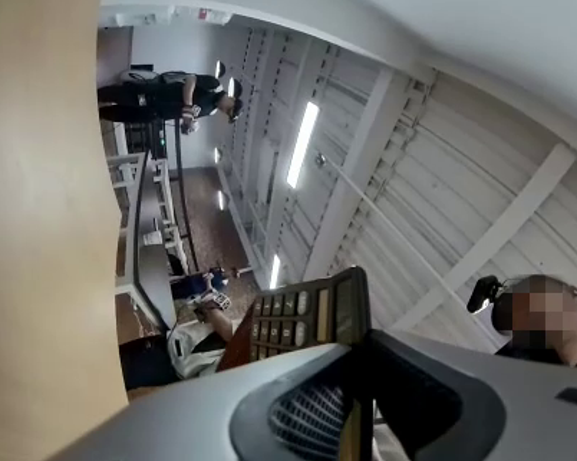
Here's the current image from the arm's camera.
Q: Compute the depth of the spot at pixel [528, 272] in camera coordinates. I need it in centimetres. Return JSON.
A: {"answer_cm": 99.1}
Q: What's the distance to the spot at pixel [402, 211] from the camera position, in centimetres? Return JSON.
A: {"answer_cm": 216.6}
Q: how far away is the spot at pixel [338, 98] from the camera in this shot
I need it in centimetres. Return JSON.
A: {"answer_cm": 283.6}
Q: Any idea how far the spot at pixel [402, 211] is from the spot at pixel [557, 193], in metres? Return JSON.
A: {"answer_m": 1.544}
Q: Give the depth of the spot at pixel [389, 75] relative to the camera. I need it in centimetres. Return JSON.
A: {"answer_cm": 158.6}
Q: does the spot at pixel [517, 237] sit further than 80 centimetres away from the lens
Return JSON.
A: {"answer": true}
